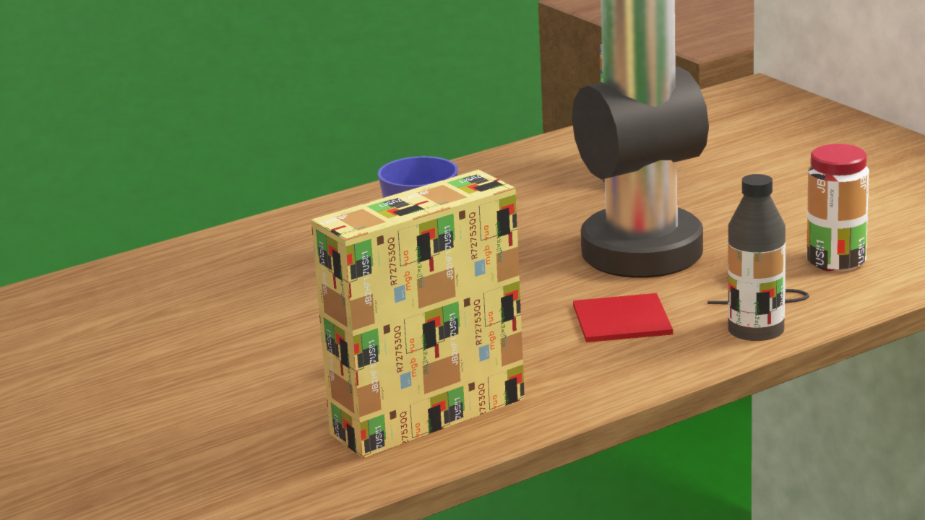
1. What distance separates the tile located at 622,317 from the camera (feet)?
7.1
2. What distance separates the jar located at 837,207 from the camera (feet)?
7.3
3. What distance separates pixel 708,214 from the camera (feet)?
7.9
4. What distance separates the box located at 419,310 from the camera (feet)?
6.3
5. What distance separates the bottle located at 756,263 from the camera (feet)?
6.8
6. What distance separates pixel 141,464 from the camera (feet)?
6.4
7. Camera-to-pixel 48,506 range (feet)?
6.2
